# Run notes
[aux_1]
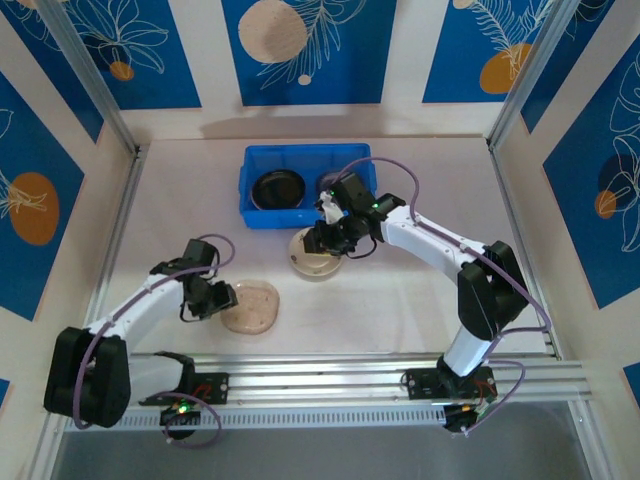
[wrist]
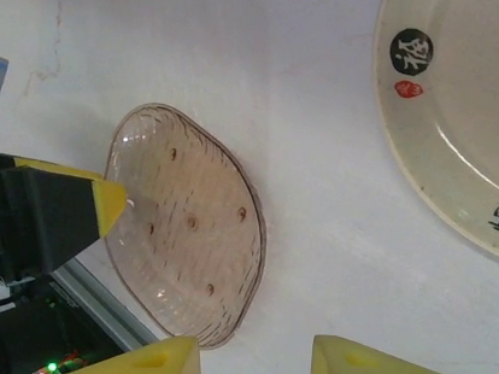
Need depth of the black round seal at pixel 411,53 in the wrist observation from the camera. The depth is 18.7 centimeters.
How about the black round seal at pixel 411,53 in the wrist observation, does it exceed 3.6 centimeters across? No
